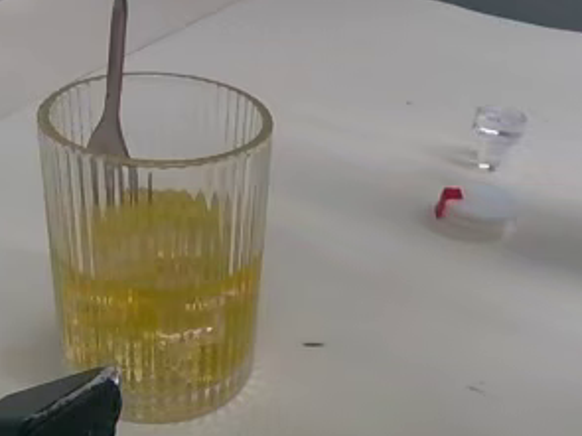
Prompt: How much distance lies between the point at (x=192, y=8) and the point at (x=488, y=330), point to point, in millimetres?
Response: 424 millimetres

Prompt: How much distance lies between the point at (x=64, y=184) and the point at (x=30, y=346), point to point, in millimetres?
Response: 81 millimetres

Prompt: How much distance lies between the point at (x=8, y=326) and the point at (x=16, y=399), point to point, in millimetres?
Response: 222 millimetres

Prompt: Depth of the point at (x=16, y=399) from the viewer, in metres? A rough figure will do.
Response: 0.08 metres

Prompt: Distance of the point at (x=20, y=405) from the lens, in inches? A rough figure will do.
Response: 3 inches

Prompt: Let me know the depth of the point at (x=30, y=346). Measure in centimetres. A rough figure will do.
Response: 28 centimetres

